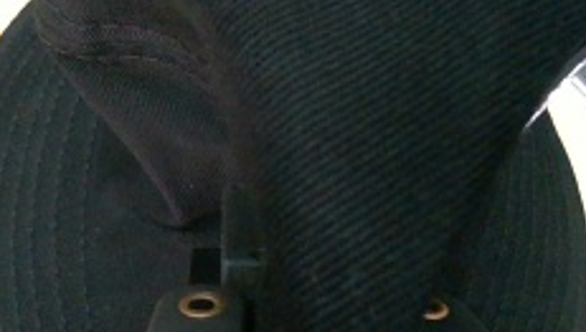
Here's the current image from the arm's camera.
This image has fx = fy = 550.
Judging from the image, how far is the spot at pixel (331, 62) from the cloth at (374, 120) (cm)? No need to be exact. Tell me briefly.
Around 1 cm.
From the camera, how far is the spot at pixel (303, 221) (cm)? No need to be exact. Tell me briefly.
Roughly 7 cm.
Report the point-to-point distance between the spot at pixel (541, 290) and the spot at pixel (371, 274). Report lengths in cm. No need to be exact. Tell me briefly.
Close to 13 cm.
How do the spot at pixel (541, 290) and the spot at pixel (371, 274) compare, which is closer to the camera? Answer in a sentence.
That's the spot at pixel (371, 274).
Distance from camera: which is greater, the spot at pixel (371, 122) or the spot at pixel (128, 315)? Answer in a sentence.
The spot at pixel (128, 315) is deeper.
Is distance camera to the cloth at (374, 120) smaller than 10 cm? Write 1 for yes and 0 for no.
1
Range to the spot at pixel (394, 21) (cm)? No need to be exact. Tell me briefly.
About 7 cm.
